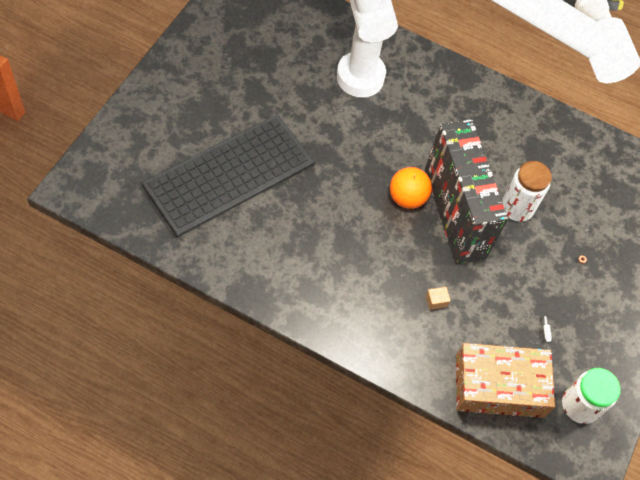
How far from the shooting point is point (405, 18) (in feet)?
9.14

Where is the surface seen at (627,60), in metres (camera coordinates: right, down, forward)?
(0.505, -0.295, 1.527)

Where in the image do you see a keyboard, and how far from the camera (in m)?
(227,175), 1.736 m

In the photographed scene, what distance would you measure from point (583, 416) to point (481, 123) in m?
0.62

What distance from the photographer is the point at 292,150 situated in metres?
1.77

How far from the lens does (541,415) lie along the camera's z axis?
1.57 meters

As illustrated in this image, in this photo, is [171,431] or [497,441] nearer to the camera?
[497,441]

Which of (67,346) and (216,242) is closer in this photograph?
(216,242)

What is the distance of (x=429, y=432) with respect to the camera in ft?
7.22

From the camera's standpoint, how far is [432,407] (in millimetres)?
1577

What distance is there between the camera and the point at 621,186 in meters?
1.82

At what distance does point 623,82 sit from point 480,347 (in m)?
1.48

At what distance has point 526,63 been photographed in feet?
9.01

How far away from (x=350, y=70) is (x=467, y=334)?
576 mm

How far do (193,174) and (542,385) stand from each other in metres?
0.73

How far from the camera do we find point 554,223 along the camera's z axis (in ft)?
5.80

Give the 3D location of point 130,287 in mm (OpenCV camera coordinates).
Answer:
(-470, 118, 2305)

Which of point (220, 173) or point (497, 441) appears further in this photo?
point (220, 173)
